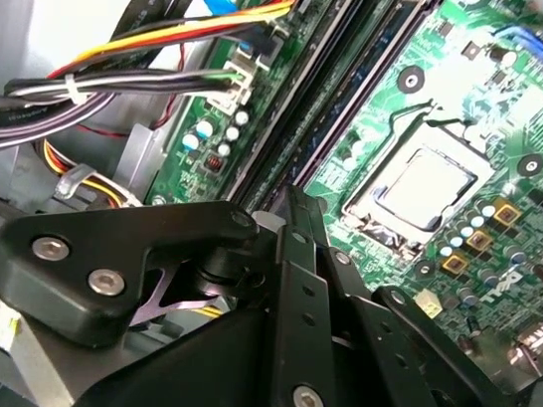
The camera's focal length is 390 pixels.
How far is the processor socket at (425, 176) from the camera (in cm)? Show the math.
True span ≈ 6.5 cm
Opposite edges: (386, 243), (451, 133)
Apparent span = √((451 − 386)² + (243 − 133)²) = 128 px
Distance from the camera = focal length × true span ÷ apparent span = 390 × 6.5 ÷ 128 = 19.8 cm
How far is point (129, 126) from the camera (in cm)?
21.1
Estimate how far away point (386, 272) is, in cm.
23.0
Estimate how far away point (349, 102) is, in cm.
17.1
